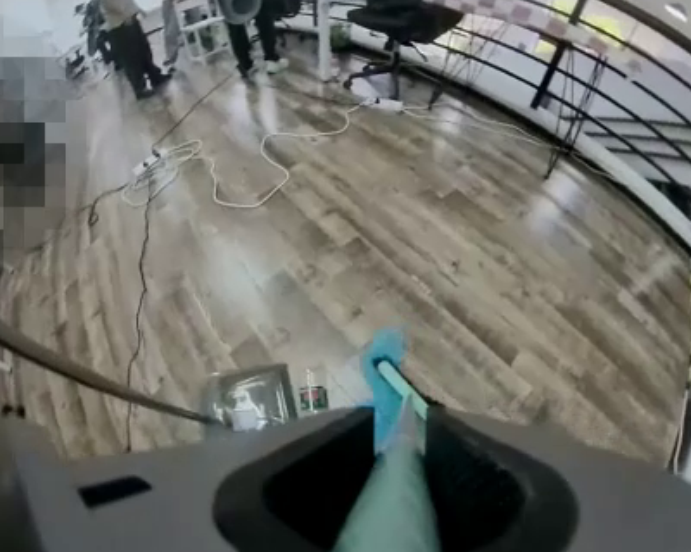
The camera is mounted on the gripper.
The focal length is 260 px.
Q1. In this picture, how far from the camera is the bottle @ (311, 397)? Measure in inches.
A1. ~26 inches

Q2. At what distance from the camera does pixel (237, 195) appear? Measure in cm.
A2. ~112 centimetres

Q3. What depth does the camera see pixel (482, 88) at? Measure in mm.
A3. ~1465 millimetres

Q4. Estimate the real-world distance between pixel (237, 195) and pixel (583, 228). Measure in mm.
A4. ~1611 millimetres

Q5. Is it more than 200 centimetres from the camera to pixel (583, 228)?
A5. no

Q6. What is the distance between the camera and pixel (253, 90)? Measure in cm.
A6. ~171 centimetres

